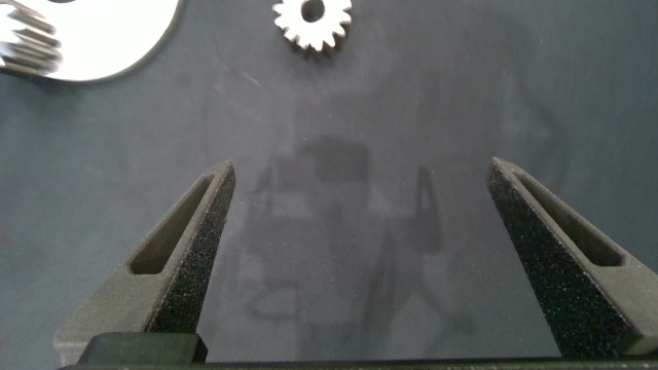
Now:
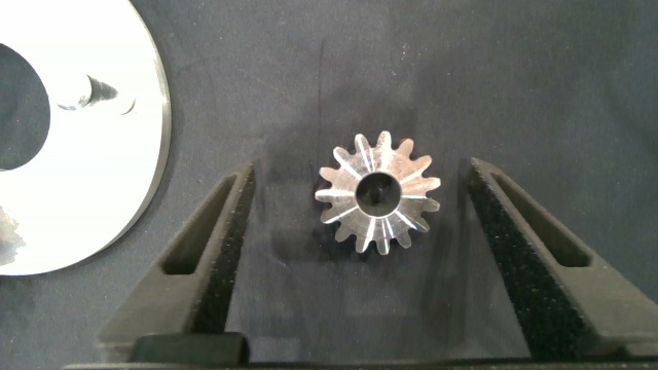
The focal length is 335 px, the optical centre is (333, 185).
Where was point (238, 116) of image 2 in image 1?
out of view
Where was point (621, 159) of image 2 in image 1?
[472, 15]
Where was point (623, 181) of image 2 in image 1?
[474, 29]
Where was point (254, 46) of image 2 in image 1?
out of view
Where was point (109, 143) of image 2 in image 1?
out of view
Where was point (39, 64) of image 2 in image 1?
out of view
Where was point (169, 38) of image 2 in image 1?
out of view
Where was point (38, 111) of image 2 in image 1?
out of view
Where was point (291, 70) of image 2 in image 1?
out of view
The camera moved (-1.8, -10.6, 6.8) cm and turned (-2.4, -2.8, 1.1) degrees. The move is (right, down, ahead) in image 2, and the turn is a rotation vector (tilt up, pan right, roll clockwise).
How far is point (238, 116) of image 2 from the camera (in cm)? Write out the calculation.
In image 1: out of view, so can't triangulate
Depth by eye ≈ 13.3 cm
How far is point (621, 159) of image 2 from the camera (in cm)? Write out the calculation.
In image 1: (472, 15)
Lens distortion: small
With the camera's turn undone = (472, 15) rotated by (2.4, 2.8, -1.1) degrees = (491, -10)
Parallax in y = -10 − 159 = -169 px
Pixels from centre = -10 − 185 = -195 px
Depth = (focal length × move down − pixels from centre × move ahead) / parallax = (335 × (-10.6) − (-195) × 6.8) / (-169) = (-3551 − (-1326)) / (-169) = -2225 / (-169) = 13.2 cm
